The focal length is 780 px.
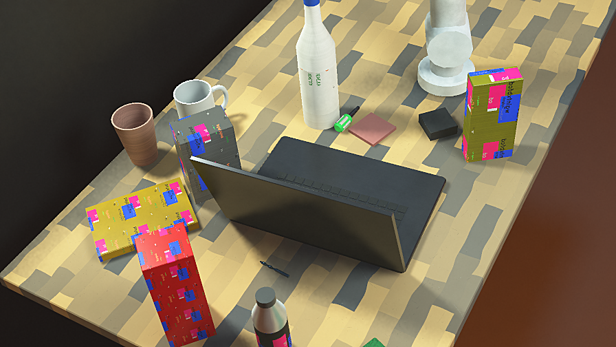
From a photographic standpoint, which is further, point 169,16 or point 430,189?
point 169,16

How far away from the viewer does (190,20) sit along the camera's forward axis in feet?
6.45

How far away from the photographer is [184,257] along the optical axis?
113.6 centimetres

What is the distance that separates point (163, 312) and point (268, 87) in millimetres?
678

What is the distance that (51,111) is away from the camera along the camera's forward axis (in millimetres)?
1632

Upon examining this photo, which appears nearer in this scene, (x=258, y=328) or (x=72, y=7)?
(x=258, y=328)

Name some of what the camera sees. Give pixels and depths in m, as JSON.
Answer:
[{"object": "cup", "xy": [137, 138], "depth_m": 1.519}, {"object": "tile", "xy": [372, 129], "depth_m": 1.596}, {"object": "box", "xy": [204, 143], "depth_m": 1.407}]

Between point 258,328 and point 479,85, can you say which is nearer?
point 258,328

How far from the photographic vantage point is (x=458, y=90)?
164.7cm

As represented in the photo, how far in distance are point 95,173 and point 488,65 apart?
931 mm

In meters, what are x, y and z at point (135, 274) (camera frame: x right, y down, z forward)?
(-0.308, 0.179, 1.389)

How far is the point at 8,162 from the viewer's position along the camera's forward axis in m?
1.57

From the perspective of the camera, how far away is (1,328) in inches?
66.90

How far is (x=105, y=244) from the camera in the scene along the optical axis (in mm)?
1421

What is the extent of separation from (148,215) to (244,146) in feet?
0.84

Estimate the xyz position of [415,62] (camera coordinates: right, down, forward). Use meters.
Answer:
(0.241, -0.247, 1.750)

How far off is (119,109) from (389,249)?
24.73 inches

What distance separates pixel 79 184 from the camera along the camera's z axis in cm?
178.0
